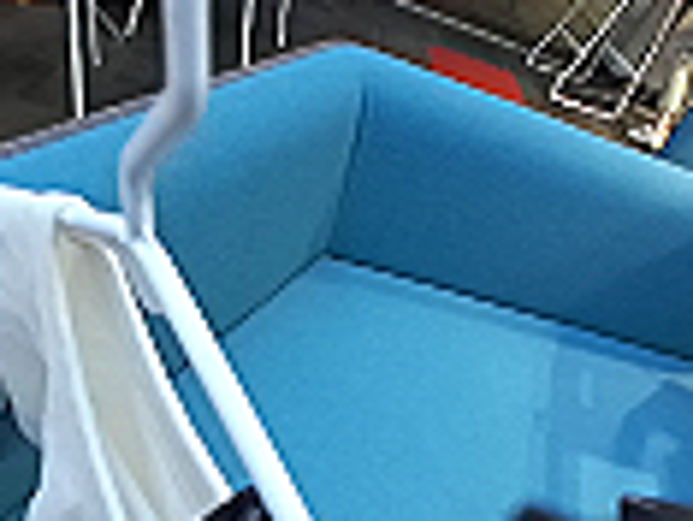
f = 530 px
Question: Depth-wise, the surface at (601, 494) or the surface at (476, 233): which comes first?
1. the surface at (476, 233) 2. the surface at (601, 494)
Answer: 2

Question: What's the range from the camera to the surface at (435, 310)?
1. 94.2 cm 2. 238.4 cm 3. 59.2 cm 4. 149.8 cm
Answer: 1

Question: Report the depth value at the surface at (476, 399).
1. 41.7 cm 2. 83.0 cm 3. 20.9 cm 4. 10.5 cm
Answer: 2

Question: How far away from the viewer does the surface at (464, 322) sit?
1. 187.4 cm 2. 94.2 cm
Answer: 2

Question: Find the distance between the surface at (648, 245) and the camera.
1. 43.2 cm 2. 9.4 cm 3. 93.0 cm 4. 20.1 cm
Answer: 3

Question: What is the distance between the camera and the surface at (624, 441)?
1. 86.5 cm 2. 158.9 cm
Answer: 1

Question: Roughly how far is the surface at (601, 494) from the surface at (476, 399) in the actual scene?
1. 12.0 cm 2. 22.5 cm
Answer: 2

